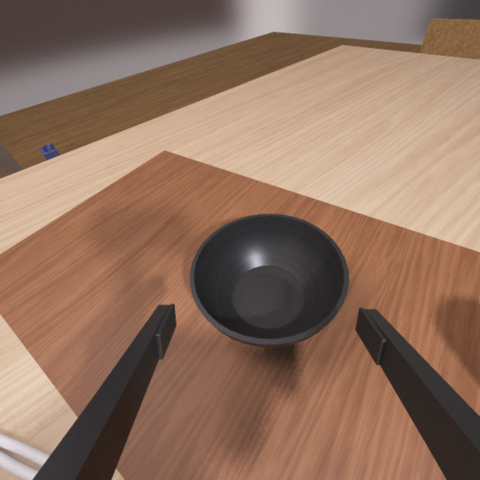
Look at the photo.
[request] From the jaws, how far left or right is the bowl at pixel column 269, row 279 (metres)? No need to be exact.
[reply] Right: 0.01 m
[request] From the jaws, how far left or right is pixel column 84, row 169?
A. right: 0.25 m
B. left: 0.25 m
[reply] B
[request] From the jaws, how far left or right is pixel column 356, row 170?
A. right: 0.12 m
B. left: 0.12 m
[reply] A
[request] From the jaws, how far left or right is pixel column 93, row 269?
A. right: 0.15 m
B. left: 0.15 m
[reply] B
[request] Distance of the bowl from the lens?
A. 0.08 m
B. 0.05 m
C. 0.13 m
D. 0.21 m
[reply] D
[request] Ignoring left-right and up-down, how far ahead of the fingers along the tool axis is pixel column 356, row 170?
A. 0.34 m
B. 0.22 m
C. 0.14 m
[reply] B
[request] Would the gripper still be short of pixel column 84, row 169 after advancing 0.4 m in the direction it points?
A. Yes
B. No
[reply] B
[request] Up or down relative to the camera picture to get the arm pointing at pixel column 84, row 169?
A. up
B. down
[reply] A
